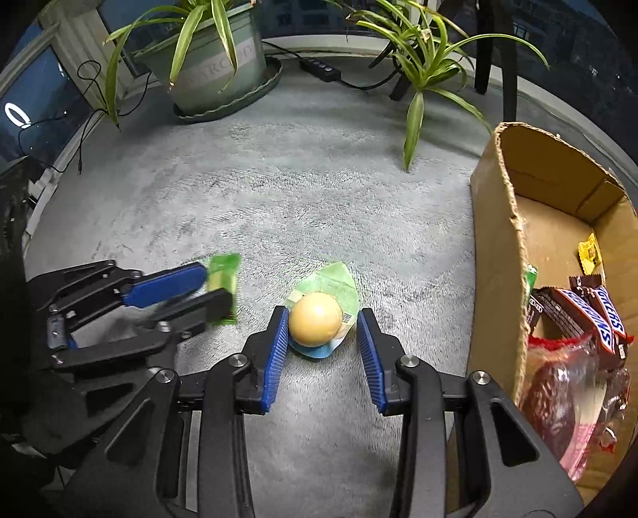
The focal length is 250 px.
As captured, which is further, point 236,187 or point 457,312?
point 236,187

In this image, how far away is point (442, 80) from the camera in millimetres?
136

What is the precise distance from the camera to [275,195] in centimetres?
17.3

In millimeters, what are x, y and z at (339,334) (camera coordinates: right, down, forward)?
(10, 42, 122)

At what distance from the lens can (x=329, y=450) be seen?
10.4 centimetres

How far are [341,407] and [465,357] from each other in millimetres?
76

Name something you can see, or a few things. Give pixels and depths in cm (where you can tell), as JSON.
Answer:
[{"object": "red bag", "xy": [566, 395]}, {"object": "switch", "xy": [323, 68], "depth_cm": 23.2}, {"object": "green wrapper", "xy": [340, 284], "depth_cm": 13.3}, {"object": "cardboard box", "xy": [499, 255], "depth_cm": 9.4}]

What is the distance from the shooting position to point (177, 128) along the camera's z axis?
23.8cm

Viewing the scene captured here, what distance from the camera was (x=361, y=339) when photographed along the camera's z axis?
11.0cm

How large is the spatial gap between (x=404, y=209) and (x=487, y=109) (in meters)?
0.193

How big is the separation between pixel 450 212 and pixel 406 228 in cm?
3.7

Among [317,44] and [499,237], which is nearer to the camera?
[499,237]

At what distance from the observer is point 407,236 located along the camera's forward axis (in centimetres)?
14.8

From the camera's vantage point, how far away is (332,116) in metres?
0.203

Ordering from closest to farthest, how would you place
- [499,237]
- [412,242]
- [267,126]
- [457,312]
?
[499,237]
[457,312]
[412,242]
[267,126]

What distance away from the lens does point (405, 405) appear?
2.51 inches

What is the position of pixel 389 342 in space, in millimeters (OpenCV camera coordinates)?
(28, 37, 92)

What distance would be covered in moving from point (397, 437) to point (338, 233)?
13.0 cm
